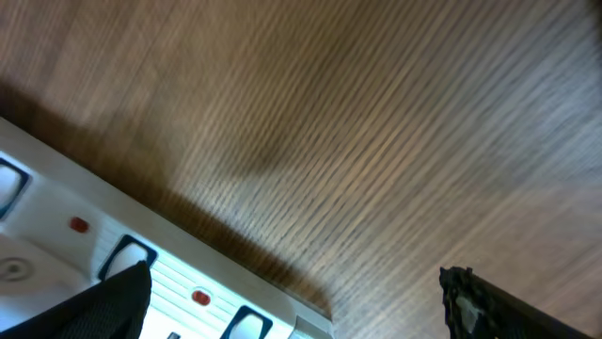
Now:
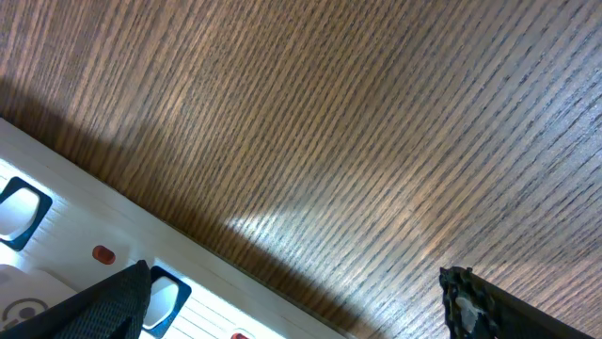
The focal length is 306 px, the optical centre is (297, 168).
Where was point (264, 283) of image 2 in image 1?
[223, 252]
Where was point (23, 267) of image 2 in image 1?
[5, 234]
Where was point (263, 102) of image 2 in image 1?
[221, 97]
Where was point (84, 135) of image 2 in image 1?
[60, 121]
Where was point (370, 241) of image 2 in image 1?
[310, 215]
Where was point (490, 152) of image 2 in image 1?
[402, 141]
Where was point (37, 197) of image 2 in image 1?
[17, 174]
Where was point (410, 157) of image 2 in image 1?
[341, 145]
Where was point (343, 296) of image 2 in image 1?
[290, 261]
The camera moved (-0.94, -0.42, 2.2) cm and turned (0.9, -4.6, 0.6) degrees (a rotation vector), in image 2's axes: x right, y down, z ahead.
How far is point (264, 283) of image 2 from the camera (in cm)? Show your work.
Match in image 1: (223, 252)
Lens distortion: small
Corrected for the turn = (223, 252) rotated by (-0.9, 4.6, -0.6) degrees = (249, 256)
Parallax in y = 256 - 283 = -27 px
Pixels from centre = 256 - 168 = 88 px
Depth = (focal length * move down - pixels from centre * move ahead) / parallax = (306 * (-0.42) - 88 * 2.2) / (-27) = (-128.52 - 193.6) / (-27) = -322.12 / (-27) = 11.9 cm
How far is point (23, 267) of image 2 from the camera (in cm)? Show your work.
Match in image 1: (5, 234)
Lens distortion: small
Corrected for the turn = (5, 234) rotated by (-0.9, 4.6, -0.6) degrees = (48, 237)
Parallax in y = 237 - 267 = -30 px
Pixels from centre = 237 - 168 = 69 px
Depth = (focal length * move down - pixels from centre * move ahead) / parallax = (306 * (-0.42) - 69 * 2.2) / (-30) = (-128.52 - 151.8) / (-30) = -280.32 / (-30) = 9.3 cm
